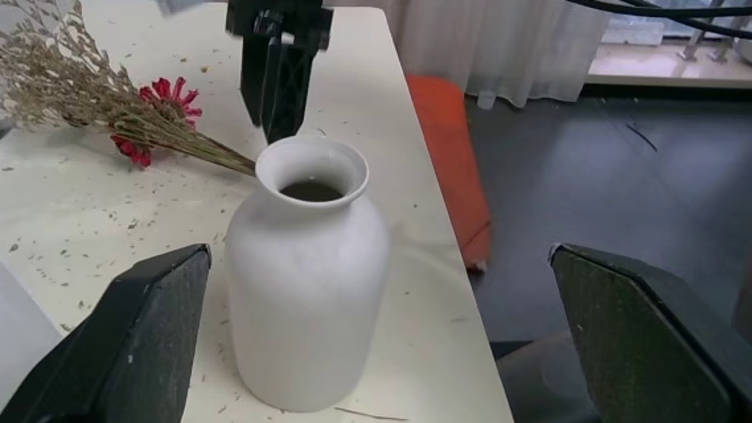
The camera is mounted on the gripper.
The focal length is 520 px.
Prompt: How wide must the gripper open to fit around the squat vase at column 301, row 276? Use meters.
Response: 0.070 meters

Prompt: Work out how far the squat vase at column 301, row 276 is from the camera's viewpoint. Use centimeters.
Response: 21.1 centimeters

